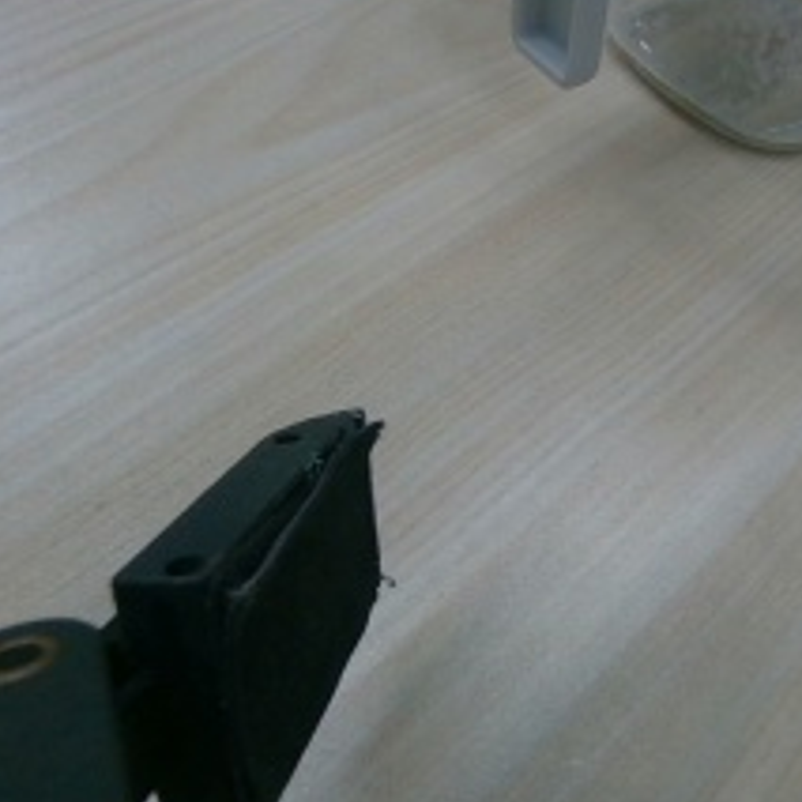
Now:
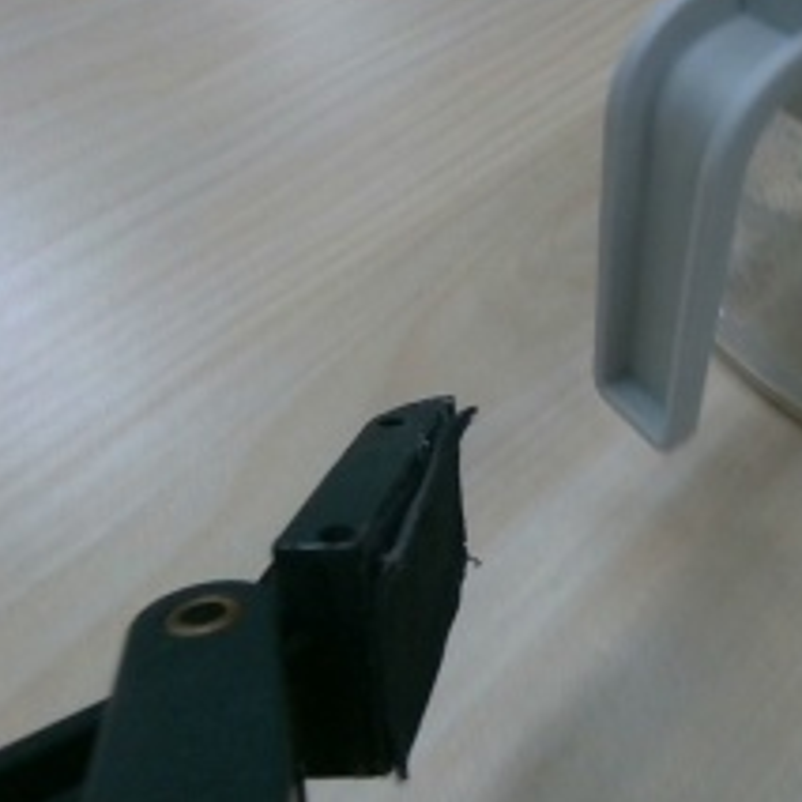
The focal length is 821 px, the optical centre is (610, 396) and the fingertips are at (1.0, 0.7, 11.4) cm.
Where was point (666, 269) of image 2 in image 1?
out of view
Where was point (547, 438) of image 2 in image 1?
[467, 115]
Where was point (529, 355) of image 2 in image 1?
[458, 54]
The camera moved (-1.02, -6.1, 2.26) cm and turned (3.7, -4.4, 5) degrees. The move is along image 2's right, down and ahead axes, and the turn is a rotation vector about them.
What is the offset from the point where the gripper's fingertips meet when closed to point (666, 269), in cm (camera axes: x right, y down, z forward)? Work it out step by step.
In image 1: out of view, so can't triangulate
Depth by eye ≈ 13.1 cm
Right of the camera = (x - centre x) · depth / focal length = (666 - 610) · 13.1 / 821 = 0.9 cm
Down from the camera = (y - centre y) · depth / focal length = (269 - 396) · 13.1 / 821 = -2.0 cm
From the fingertips = (right, down, depth) - fingertips = (0.9, -2.0, 13.1) - (1.0, 0.7, 11.4) = (-0.1, -2.7, 1.7) cm
Between the fingers? no
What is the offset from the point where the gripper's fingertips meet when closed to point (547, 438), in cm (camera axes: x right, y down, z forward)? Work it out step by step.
In image 1: (467, 115)
Lens distortion: small
Without the rotation = (467, 115) rotated by (-3.7, 4.4, -5) degrees = (512, 186)
Disparity in y = 186 - 438 = -252 px
Pixels from centre = 186 - 396 = -210 px
Depth = (focal length · move down - pixels from centre · move ahead) / disparity = (821 · (-6.1) - (-210) · 2.26) / (-252) = (-5008.1 - (-474.6)) / (-252) = -4533.5 / (-252) = 18.0 cm
Right of the camera = (x - centre x) · depth / focal length = (547 - 610) · 18.0 / 821 = -1.4 cm
Down from the camera = (y - centre y) · depth / focal length = (438 - 396) · 18.0 / 821 = 0.9 cm
From the fingertips = (right, down, depth) - fingertips = (-1.4, 0.9, 18.0) - (1.0, 0.7, 11.4) = (-2.4, 0.2, 6.6) cm
Between the fingers? no
